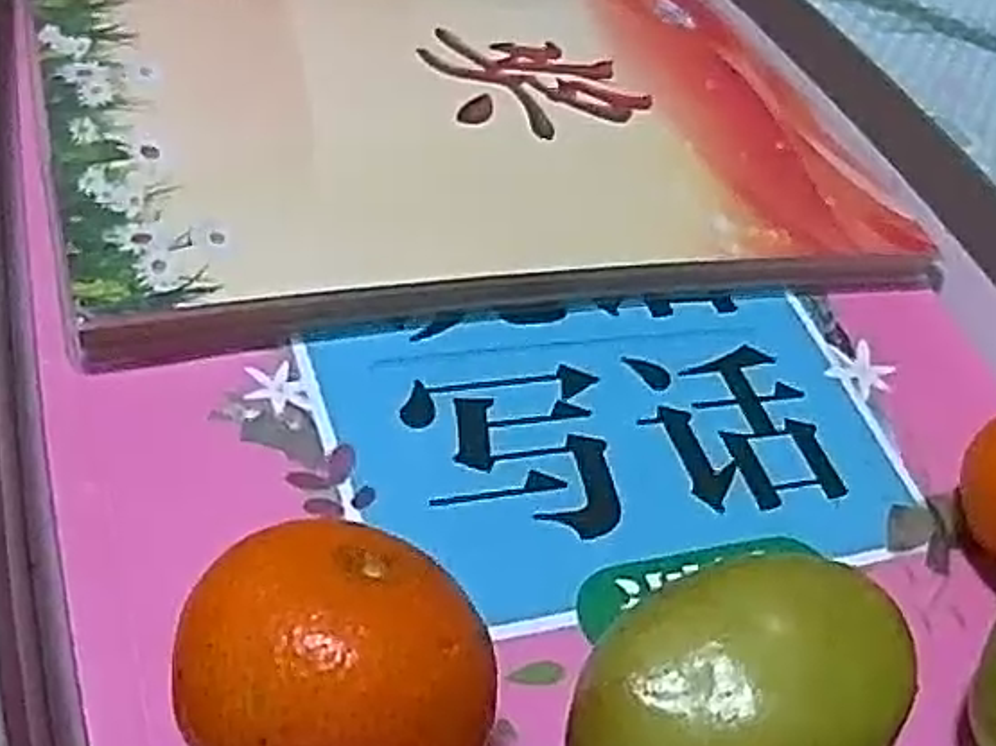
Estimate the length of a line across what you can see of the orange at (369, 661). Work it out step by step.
Real span: about 3.9 cm
Opposite edges: (172, 667), (493, 658)
Apparent span = sqrt((493 - 172)^2 + (667 - 658)^2) = 321 px
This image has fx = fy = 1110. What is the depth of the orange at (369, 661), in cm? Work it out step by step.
Distance = focal length * real span / apparent span = 1110 * 3.9 / 321 = 13.5 cm
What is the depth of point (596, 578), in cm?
17.9
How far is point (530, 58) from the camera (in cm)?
26.4
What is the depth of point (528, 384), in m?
0.204
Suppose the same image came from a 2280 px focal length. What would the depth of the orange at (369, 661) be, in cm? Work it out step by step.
Distance = focal length * real span / apparent span = 2280 * 3.9 / 321 = 27.7 cm
